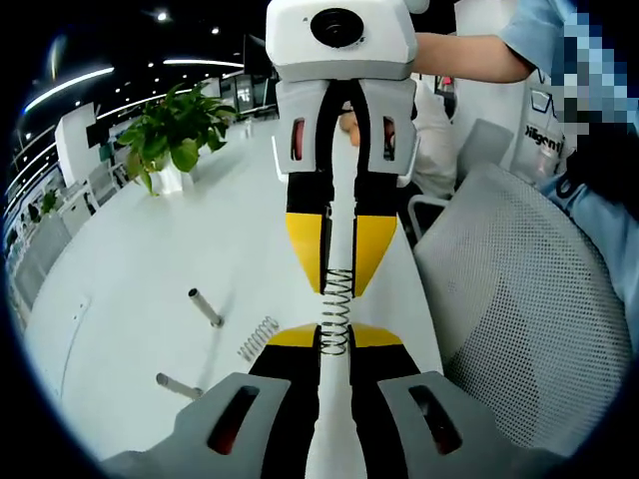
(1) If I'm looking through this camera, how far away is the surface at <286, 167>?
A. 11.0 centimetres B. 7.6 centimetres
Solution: A.
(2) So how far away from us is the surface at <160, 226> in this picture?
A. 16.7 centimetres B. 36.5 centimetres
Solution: B.
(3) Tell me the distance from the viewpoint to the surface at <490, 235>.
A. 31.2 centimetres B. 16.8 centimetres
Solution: B.
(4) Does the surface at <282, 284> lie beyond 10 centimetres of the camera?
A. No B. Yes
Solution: B.
